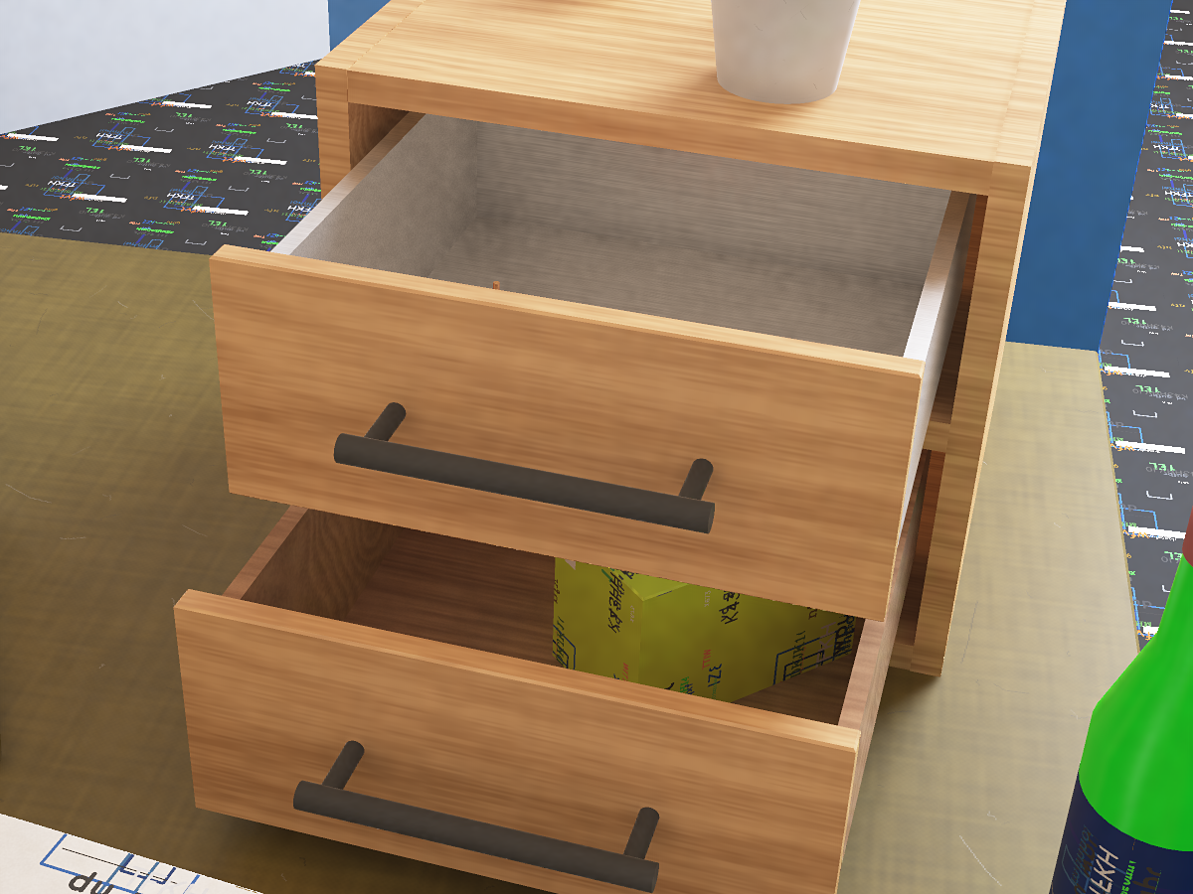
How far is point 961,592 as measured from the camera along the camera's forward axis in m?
0.916

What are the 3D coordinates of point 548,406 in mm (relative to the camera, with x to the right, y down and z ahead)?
(-17, -15, 658)

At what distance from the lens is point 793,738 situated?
2.099 ft

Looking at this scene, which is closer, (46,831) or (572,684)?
(46,831)

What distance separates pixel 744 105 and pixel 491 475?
0.220 m

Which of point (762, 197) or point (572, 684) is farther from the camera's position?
point (762, 197)

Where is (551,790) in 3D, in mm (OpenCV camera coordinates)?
(-17, 129, 685)

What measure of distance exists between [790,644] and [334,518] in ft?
0.693

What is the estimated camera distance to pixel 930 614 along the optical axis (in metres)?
0.842

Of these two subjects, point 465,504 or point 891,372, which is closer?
point 891,372

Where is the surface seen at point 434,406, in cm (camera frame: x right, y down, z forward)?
(-6.0, -1.5, 67.2)

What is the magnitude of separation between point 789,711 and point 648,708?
0.172m

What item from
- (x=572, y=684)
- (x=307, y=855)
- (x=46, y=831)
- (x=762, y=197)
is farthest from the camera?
(x=762, y=197)

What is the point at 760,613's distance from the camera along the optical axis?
2.595 feet

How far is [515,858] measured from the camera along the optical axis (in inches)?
25.91

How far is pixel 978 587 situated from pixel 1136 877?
1.021 feet

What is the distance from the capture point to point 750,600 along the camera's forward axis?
0.783 m

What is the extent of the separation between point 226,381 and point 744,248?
0.312 m

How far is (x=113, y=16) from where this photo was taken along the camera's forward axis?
2.900m

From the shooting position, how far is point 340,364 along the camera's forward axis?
674 mm

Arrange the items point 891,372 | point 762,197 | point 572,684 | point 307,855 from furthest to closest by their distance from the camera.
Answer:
point 762,197
point 307,855
point 572,684
point 891,372

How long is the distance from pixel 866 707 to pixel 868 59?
29.8 cm

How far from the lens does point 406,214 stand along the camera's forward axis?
835 mm
